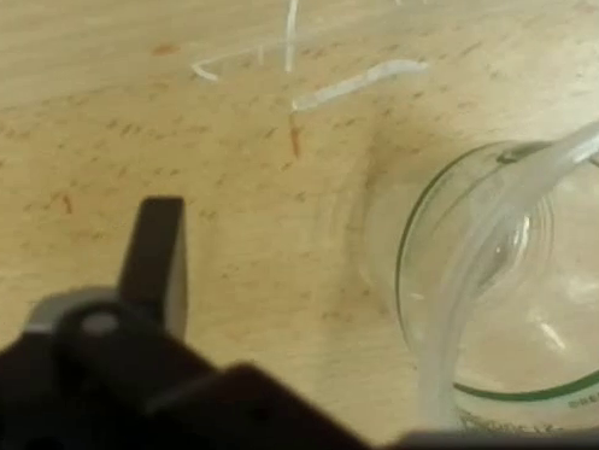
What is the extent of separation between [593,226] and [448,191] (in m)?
0.047

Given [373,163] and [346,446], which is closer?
[346,446]

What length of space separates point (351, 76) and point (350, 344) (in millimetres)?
80

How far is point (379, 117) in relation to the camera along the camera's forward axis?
25.8 centimetres

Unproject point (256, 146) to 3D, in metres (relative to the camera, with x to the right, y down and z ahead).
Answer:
(-0.012, -0.023, 0.253)

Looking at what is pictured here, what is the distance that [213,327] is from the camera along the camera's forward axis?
25.9 cm

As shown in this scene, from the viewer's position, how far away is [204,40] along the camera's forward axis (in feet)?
0.805

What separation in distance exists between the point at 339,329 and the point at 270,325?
21mm

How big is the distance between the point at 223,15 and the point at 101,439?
158 mm

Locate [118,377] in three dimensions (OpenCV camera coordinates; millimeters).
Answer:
(-21, 18, 102)

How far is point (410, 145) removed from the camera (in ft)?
0.856

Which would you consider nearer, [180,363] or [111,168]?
[180,363]

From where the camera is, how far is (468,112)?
26.3cm

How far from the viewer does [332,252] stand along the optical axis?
10.30 inches

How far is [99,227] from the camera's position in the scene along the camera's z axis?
9.75 inches

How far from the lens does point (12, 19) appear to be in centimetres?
23.5

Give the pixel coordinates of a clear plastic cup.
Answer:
[550,292]

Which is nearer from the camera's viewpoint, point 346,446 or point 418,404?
point 346,446
